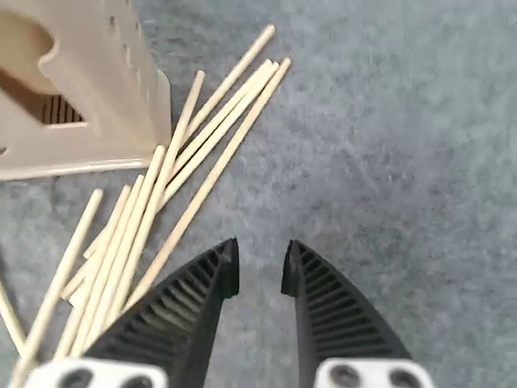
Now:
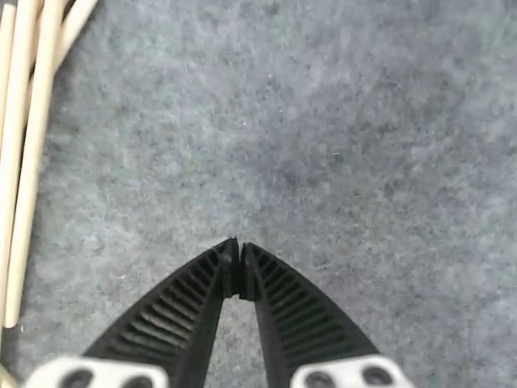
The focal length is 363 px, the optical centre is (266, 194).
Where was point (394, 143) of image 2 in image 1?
[370, 273]
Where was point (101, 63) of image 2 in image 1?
[184, 211]
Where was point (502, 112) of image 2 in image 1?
[439, 258]
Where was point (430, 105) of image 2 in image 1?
[391, 250]
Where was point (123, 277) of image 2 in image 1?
hidden
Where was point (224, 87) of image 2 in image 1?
[259, 230]
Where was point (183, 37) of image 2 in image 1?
[237, 200]
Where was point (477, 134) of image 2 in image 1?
[424, 271]
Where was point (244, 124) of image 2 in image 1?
[271, 254]
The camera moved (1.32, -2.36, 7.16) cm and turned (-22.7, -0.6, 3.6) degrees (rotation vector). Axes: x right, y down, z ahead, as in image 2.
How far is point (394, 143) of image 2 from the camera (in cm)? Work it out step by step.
In image 1: (370, 273)
Lens distortion: small
Corrected for the turn = (370, 273) rotated by (22.7, 0.6, -3.6) degrees = (374, 120)
Shift in y = 120 - 143 = -23 px
Pixels from centre = 120 - 194 = -74 px
Depth = (focal length * move down - pixels from centre * move ahead) / shift = (363 * (-2.36) - (-74) * 7.16) / (-23) = (-856.68 - (-529.84)) / (-23) = -326.84 / (-23) = 14.2 cm
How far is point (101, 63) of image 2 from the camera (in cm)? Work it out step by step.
In image 1: (184, 211)
Lens distortion: small
Corrected for the turn = (184, 211) rotated by (22.7, 0.6, -3.6) degrees = (180, 68)
Shift in x = 180 - 101 = 79 px
Pixels from centre = 180 - 266 = -86 px
Depth = (focal length * move right - pixels from centre * move ahead) / shift = (363 * 1.32 - (-86) * 7.16) / 79 = (479.16 - (-615.76)) / 79 = 1094.92 / 79 = 13.9 cm
